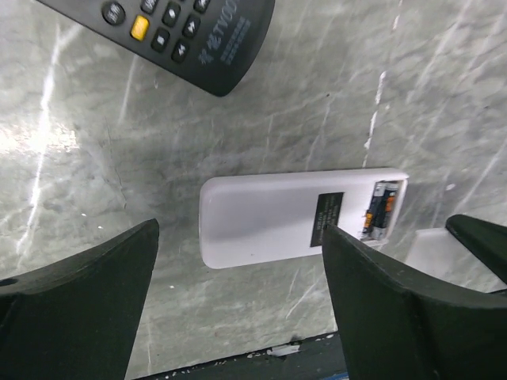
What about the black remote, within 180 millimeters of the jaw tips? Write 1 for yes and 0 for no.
1
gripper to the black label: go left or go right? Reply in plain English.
Horizontally, the black label is offset from the gripper to the right.
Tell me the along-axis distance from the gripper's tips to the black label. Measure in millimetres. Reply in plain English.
Depth-wise, along the approach, the black label lies in front of the fingers by 30 millimeters.
